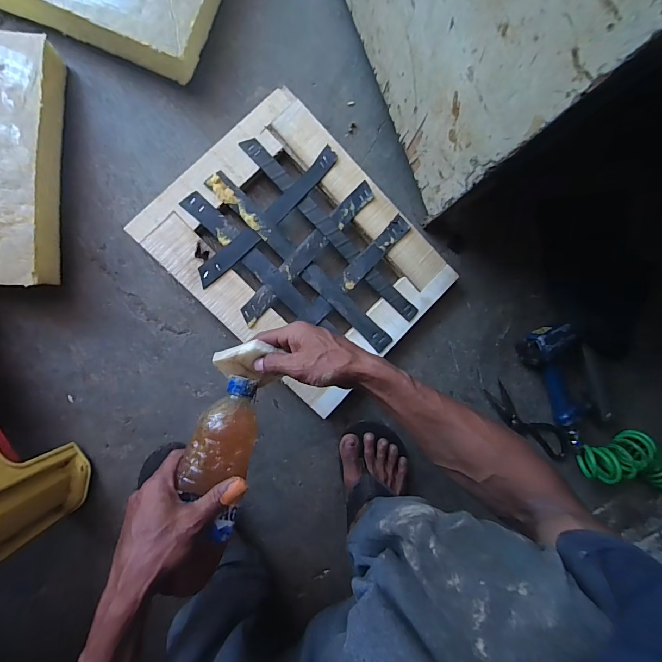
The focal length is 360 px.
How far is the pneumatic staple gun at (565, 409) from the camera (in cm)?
62.8
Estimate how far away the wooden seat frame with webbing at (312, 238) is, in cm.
55.5
